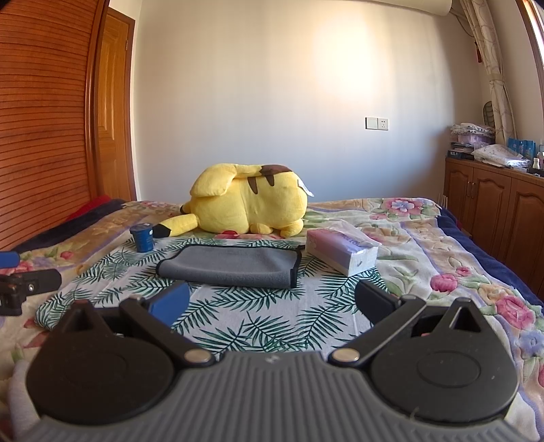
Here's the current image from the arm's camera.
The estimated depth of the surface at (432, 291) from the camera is 0.42 metres.
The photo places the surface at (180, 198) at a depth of 1.81 metres.
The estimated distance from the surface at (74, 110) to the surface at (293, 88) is 1.28 metres.
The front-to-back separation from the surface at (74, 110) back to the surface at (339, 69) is 0.72 metres.
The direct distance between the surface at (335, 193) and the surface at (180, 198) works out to 1.13 metres.
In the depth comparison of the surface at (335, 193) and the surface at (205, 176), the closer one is the surface at (205, 176).
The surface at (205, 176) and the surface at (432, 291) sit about 0.66 metres from each other.
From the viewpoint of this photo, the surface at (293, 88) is 1.48 metres away.
